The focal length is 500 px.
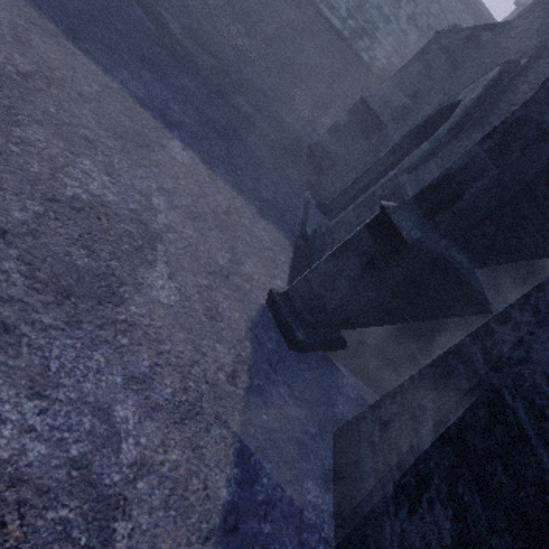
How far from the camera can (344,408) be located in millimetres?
7350

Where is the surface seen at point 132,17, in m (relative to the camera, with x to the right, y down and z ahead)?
(-3.08, -5.73, 11.18)

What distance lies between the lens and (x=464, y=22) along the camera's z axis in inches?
878

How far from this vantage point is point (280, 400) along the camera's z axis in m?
6.42

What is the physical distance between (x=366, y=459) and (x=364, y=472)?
5.7 inches

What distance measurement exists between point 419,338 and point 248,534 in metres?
4.08

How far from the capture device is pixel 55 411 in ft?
14.3

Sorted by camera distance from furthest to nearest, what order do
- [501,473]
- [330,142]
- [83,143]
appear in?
[330,142] → [83,143] → [501,473]

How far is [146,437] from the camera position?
15.6 ft

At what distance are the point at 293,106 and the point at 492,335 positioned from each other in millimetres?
13685

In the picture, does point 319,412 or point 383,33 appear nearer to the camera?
point 319,412

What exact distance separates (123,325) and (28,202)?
1.59 m

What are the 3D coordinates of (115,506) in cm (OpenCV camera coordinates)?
(-113, 170, 422)

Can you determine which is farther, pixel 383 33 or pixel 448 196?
pixel 383 33

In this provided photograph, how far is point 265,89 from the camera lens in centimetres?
1607

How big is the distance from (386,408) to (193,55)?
1035 cm

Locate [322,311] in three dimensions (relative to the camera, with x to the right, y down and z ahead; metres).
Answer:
(0.70, 0.49, 6.88)

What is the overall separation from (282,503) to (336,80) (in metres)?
17.9

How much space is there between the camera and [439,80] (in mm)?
11875

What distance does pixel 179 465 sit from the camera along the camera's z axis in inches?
190

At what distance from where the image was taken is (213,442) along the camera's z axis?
17.3ft

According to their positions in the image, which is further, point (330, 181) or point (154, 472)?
point (330, 181)

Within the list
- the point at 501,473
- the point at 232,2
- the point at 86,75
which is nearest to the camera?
the point at 501,473
